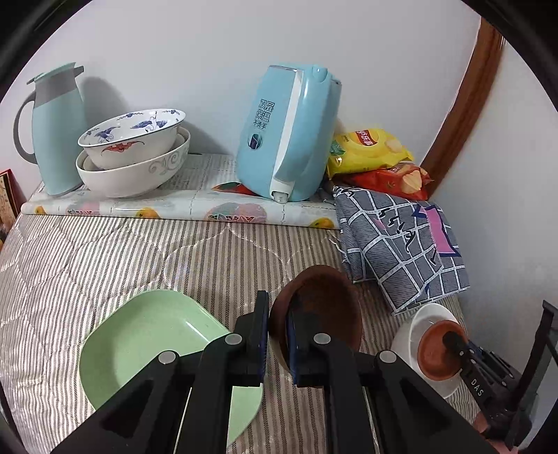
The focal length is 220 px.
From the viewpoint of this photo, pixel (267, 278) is 25.1 centimetres away.
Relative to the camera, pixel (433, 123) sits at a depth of 37.5 centimetres.
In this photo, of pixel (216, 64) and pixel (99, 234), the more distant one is pixel (216, 64).
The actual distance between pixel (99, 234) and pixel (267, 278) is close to 24.6 centimetres.
